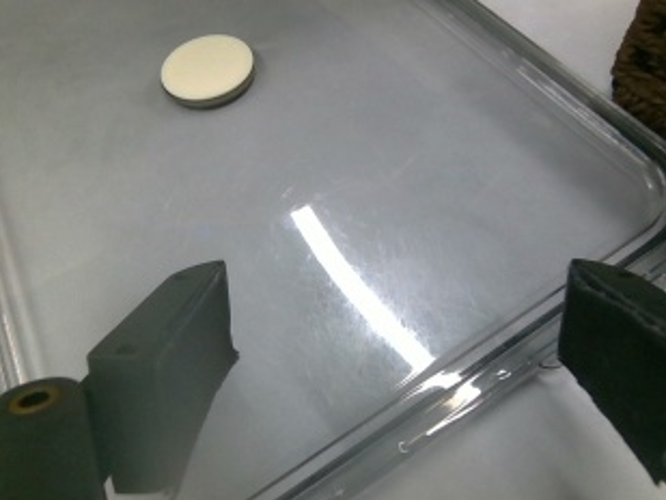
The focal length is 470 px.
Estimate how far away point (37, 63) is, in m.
0.193
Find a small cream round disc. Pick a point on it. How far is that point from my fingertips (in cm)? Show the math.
Where the fingertips would meet: at (391, 285), depth ≈ 11.2 cm
Small cream round disc: at (207, 67), depth ≈ 17.4 cm
Ahead = object depth − fingertip depth = 17.4 − 11.2 = 6.2 cm
Right of the fingertips ≈ -6.4 cm
Down from the fingertips ≈ -7.8 cm
Total distance = √(ahead² + right² + down²) = √(6.2² + (-6.4)² + (-7.8)²) = 11.8 cm
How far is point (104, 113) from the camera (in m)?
0.175
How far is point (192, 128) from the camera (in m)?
0.167
